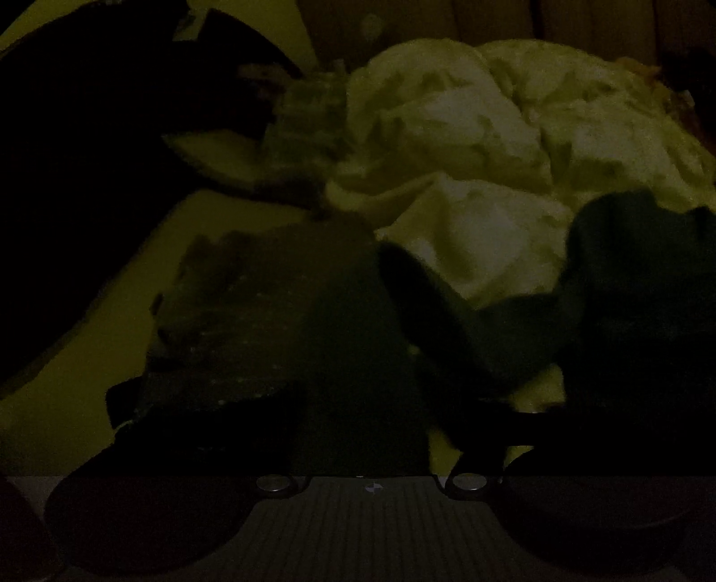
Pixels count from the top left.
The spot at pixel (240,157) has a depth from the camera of 64.8 centimeters.
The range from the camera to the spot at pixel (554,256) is 28.5 centimeters.
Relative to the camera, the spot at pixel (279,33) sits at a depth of 101.4 centimeters.
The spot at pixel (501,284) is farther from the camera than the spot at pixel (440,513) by 22.4 centimeters.
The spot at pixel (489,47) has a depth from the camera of 62.2 centimeters.
